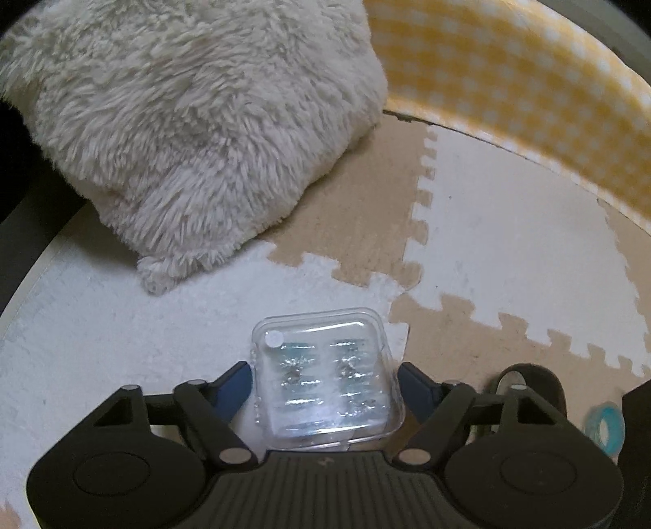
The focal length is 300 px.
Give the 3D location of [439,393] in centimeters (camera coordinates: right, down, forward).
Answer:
(4.5, 3.8, 10.9)

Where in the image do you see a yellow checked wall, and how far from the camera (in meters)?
(529,81), 0.232 meters

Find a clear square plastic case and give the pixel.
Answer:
(321,346)

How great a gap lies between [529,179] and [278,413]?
377 millimetres

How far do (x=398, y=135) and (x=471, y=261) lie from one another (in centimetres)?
19.5

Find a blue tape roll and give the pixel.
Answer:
[606, 427]

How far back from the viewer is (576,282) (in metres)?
0.208

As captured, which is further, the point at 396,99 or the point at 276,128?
the point at 396,99

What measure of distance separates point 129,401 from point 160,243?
0.114 metres

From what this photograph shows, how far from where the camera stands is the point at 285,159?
0.566ft

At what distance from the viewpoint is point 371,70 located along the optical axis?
0.215 m

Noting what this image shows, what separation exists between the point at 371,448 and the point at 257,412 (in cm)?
6.2

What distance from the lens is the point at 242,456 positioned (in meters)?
0.061

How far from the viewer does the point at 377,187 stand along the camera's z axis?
254 mm

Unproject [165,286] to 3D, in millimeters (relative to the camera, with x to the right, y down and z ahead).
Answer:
(-106, -7, 183)

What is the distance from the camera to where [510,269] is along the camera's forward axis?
21.0 cm

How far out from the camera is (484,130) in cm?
33.1

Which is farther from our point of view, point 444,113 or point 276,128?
point 444,113

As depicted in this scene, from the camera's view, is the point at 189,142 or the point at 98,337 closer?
the point at 189,142

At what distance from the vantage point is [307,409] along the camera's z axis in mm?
148
